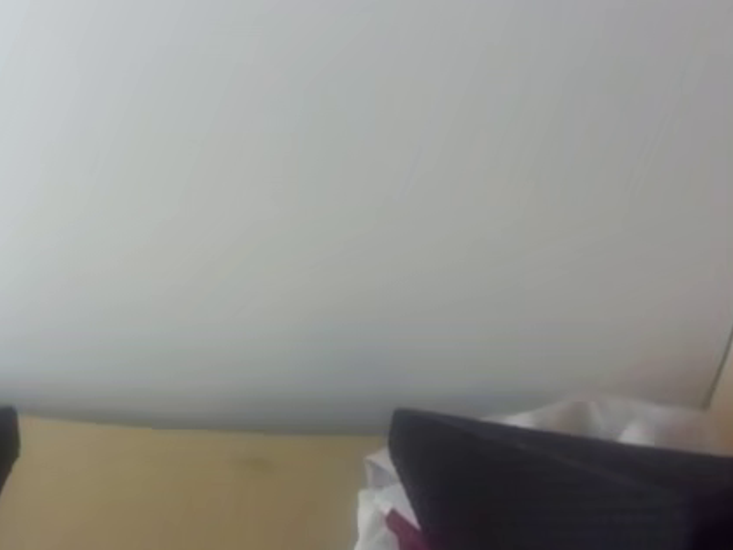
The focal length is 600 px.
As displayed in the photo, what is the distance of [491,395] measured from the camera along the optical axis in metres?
0.66

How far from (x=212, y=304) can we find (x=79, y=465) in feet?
0.66

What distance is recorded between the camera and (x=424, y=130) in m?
0.53

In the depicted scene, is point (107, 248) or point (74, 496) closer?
point (74, 496)

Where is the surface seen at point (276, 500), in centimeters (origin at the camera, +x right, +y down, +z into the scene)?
(-6.5, 18.0, 45.3)

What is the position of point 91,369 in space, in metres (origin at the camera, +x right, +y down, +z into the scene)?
(-0.291, 0.104, 0.590)

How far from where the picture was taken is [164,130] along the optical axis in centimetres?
49.8

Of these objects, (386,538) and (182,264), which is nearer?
(386,538)

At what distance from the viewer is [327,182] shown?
1.754 feet

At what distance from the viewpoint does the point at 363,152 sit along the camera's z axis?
52.8cm

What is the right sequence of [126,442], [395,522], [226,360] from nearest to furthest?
[395,522] → [126,442] → [226,360]

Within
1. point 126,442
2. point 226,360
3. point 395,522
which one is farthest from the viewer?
point 226,360

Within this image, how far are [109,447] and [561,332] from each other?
474 millimetres

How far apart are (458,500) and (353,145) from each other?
45.8cm

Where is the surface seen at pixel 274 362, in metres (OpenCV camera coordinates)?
(-0.092, 0.089, 0.601)

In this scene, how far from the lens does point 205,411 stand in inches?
24.31

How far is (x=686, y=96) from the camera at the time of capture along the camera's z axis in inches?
21.69

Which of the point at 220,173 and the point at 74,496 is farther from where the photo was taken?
the point at 220,173

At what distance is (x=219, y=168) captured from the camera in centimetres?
51.8

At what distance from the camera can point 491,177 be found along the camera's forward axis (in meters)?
0.55

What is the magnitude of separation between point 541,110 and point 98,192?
0.42 m

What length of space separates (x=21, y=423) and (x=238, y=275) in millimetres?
254

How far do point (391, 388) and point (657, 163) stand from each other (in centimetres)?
37.1
